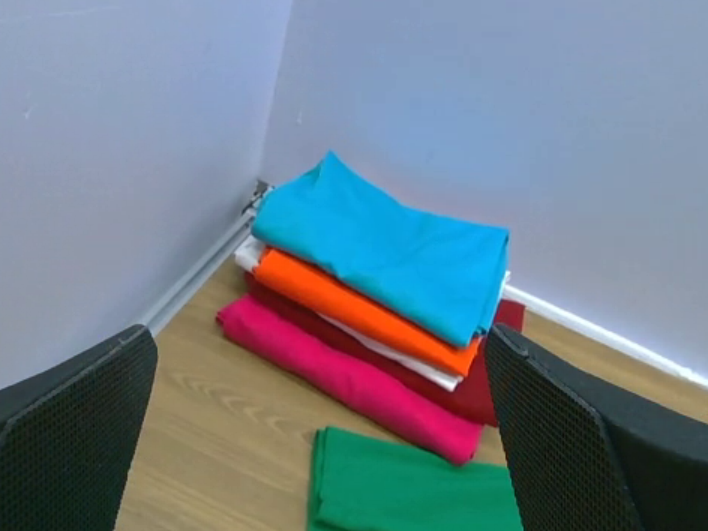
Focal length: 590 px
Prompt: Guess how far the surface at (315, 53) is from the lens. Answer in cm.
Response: 70.2 centimeters

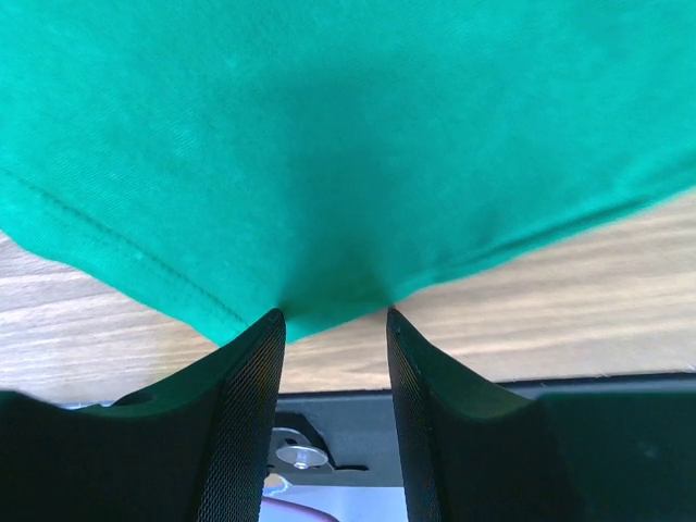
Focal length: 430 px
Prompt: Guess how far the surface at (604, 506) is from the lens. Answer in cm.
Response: 2.8 centimeters

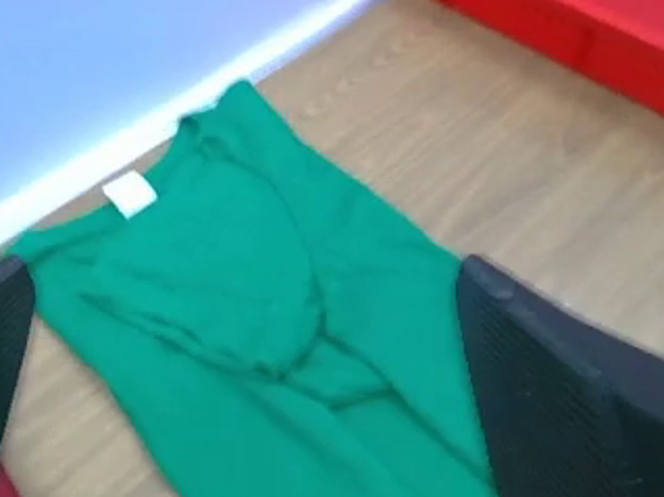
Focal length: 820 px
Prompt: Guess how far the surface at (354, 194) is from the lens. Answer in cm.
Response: 61.4 centimeters

